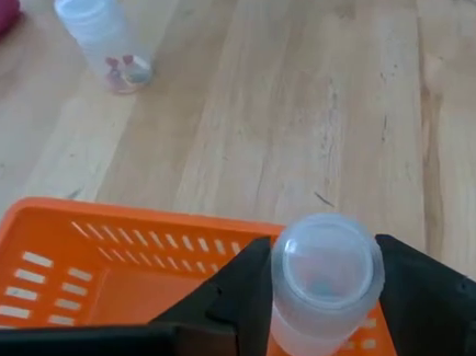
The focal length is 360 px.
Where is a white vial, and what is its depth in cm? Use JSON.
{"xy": [87, 7], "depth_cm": 19.7}
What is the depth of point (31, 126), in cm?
23.4
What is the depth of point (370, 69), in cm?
24.8
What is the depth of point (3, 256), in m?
0.135
